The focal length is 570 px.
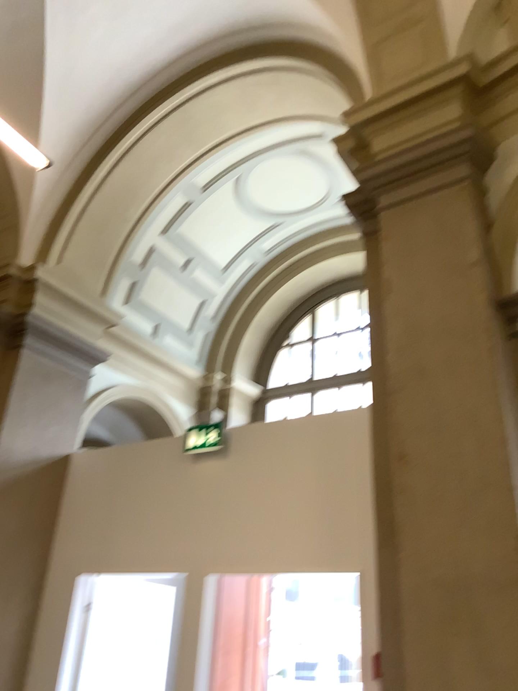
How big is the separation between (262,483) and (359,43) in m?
3.29

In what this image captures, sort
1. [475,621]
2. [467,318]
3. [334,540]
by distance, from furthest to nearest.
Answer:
1. [334,540]
2. [467,318]
3. [475,621]

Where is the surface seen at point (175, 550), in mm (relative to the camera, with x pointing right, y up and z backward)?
(-665, -1624, -4508)

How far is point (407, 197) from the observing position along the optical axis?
340 centimetres

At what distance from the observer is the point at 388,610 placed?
2.71m

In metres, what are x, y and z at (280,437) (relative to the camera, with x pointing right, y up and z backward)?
(0.16, -0.72, -4.40)

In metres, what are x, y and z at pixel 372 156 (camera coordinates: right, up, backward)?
(0.71, 1.18, -3.64)

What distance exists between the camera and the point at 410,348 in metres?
3.01

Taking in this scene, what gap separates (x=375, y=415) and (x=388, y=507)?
0.52 metres

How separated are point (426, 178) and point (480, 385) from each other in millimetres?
1347

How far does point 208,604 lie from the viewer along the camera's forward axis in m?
4.19

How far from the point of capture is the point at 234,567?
4.16 meters

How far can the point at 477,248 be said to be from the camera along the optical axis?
119 inches

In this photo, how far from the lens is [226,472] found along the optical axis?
179 inches

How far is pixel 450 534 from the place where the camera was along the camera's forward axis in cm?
250

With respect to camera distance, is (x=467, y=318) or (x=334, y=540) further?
(x=334, y=540)

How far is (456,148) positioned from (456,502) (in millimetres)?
1999

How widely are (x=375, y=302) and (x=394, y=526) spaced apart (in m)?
1.32

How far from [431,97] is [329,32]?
3.70 ft

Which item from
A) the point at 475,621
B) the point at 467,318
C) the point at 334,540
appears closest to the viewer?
the point at 475,621

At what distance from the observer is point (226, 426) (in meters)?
4.75
